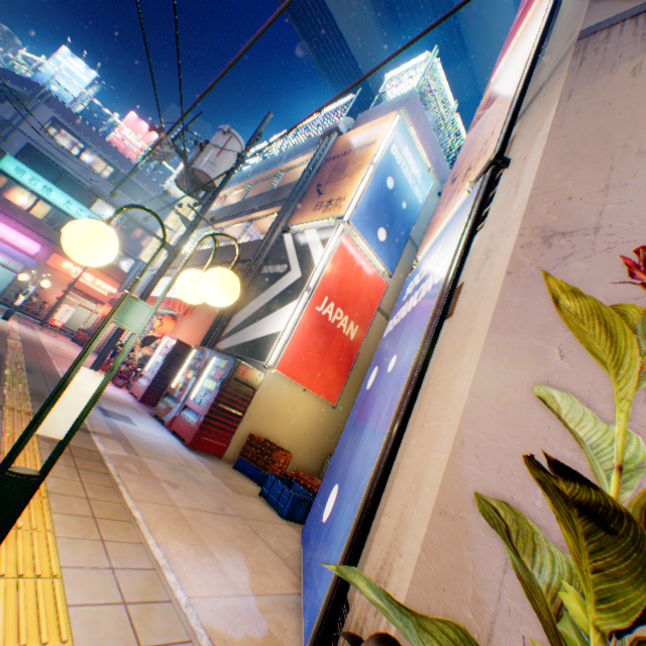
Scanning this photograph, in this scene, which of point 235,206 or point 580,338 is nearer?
point 580,338

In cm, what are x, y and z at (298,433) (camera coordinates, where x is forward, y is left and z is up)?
(866, 66, -296)

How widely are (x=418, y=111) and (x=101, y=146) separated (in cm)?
2952

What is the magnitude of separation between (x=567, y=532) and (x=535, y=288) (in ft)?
5.07

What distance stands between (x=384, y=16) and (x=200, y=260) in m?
19.1

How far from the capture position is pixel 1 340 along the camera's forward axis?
27.9 ft

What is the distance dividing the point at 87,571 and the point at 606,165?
4449 mm

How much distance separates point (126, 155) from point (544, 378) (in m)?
39.2

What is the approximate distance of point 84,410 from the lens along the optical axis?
2.00 meters

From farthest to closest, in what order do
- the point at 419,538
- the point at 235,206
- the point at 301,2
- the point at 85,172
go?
the point at 85,172 → the point at 301,2 → the point at 235,206 → the point at 419,538

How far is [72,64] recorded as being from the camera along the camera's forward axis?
2759 cm

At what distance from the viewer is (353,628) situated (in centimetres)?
210

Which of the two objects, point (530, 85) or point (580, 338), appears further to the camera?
point (530, 85)

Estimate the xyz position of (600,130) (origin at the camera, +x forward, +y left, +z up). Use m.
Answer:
(2.43, -2.08, 1.44)

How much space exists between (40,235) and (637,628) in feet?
116

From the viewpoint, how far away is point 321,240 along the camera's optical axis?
903cm

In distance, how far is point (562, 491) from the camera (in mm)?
928

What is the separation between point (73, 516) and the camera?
2615 mm

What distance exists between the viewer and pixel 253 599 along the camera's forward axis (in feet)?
8.79

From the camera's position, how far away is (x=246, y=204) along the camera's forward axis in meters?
15.4

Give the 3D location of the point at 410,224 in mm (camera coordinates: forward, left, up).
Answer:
(11359, -3071, 3461)

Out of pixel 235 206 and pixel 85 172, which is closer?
pixel 235 206

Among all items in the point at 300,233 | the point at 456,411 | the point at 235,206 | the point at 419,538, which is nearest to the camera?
the point at 419,538
